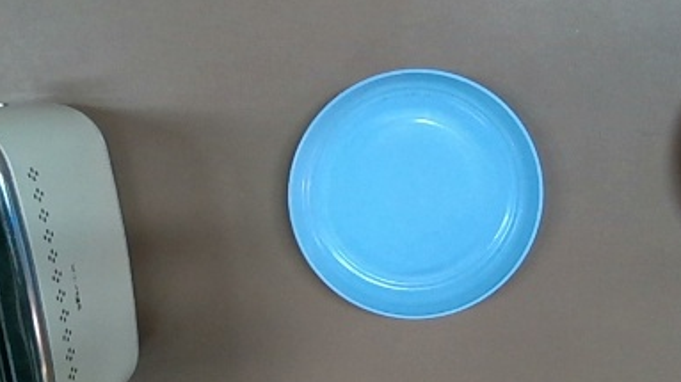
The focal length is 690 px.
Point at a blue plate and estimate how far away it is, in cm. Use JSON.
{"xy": [418, 171], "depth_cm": 55.3}
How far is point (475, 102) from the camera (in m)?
0.54
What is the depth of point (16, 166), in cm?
41.1
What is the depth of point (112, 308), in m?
0.52
